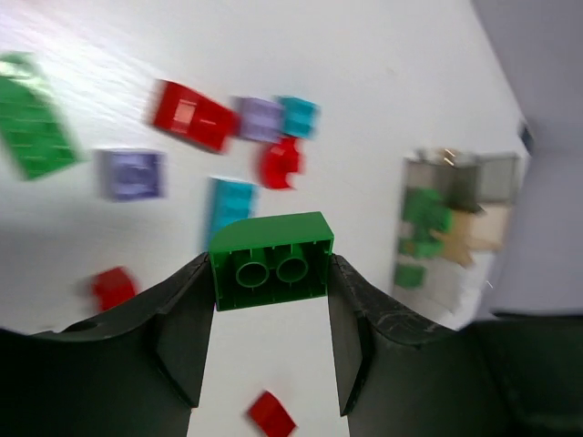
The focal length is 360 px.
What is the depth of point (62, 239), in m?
0.228
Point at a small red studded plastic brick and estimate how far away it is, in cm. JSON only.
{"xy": [114, 287], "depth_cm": 23.3}
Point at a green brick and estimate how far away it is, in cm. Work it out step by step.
Location: (268, 259)
Edges: (267, 217), (279, 302)
Size in the image = √((279 − 267)² + (302 − 217)²) = 86 px
Real size ≈ 3.6 cm
Distance = focal length × real size / size in the image = 360 × 3.6 / 86 = 15.1 cm
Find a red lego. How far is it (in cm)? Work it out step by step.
Location: (187, 114)
Edges: (159, 102), (233, 132)
Size in the image = √((233 − 159)² + (132 − 102)²) = 80 px
Real size ≈ 5.6 cm
Distance = focal length × real size / size in the image = 360 × 5.6 / 80 = 25.2 cm
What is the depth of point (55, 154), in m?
0.206
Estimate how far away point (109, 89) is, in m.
0.225
